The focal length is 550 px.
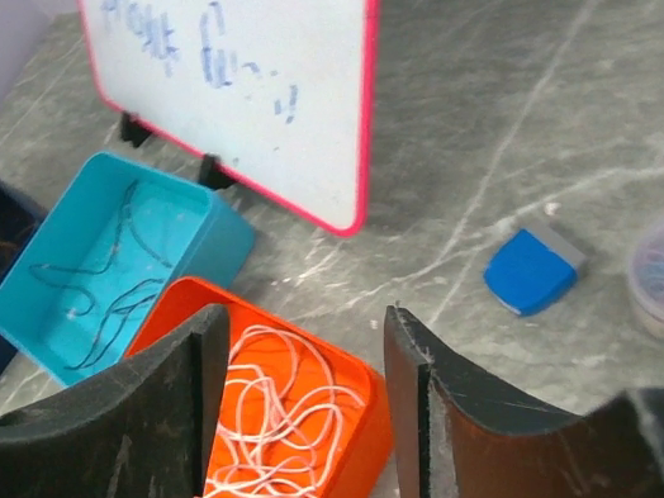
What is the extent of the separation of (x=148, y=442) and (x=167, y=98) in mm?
460

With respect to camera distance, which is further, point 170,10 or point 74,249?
point 74,249

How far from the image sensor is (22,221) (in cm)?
61.9

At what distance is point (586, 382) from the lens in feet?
1.018

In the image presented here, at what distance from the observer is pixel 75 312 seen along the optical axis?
1.681ft

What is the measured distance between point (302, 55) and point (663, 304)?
0.245m

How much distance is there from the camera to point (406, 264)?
391 millimetres

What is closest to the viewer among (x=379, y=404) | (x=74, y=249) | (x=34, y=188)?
(x=379, y=404)

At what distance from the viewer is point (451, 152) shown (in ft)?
1.363

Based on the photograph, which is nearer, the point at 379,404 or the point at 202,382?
the point at 202,382

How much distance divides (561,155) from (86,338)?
0.422 metres

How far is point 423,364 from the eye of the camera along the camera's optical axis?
0.097 meters

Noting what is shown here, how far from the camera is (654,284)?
0.274 m

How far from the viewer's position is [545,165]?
0.379 metres

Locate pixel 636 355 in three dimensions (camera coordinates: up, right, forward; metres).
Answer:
(-0.059, 0.170, 0.305)

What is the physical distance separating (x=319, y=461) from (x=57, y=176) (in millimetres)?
473

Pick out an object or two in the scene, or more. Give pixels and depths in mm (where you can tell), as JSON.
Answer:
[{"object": "orange tray", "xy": [359, 450], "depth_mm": 302}, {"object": "white cables", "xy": [284, 395]}]

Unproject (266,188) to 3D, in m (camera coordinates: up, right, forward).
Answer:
(0.047, -0.051, 0.427)
